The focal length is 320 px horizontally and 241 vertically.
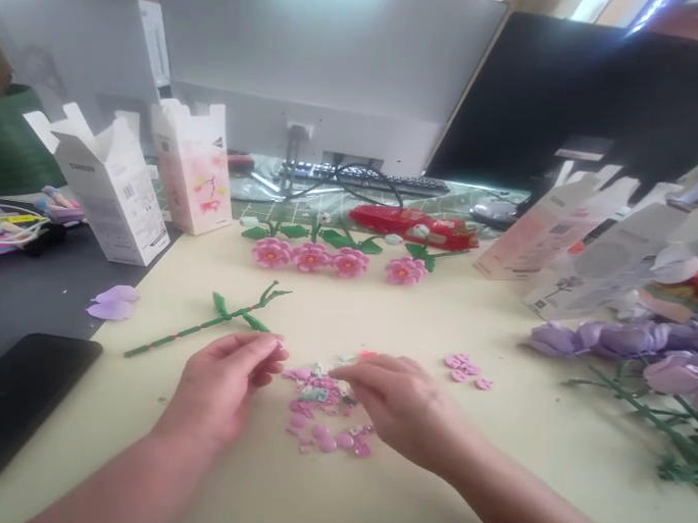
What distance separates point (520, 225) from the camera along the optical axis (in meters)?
0.54

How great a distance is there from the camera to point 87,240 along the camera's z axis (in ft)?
1.50

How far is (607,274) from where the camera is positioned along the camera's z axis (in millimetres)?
450

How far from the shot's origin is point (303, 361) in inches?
13.22

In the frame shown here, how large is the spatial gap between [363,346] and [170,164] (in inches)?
16.35

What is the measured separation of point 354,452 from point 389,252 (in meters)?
0.43

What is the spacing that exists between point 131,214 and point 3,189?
39.3 cm

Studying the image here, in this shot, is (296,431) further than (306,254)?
No

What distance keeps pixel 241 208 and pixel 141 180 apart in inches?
10.40

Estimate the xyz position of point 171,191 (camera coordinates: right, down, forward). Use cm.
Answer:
(-26.6, -13.8, 47.4)

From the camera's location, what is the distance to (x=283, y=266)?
486mm

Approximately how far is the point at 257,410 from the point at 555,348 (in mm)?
379

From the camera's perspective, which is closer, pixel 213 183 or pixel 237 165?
pixel 213 183

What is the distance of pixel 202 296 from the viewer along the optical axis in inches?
15.49

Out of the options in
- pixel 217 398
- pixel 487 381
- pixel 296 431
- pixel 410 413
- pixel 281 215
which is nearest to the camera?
pixel 217 398

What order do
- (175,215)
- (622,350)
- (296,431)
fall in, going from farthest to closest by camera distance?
1. (175,215)
2. (622,350)
3. (296,431)

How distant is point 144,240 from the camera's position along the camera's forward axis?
1.340 ft

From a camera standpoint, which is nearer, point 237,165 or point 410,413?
point 410,413

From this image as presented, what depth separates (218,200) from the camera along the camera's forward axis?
0.52 m

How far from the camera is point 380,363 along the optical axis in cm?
27.1

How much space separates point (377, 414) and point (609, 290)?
41.0cm

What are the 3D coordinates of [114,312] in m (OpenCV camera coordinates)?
(-0.276, 0.076, 0.331)

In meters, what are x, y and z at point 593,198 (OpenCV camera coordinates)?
(0.293, -0.096, 0.467)
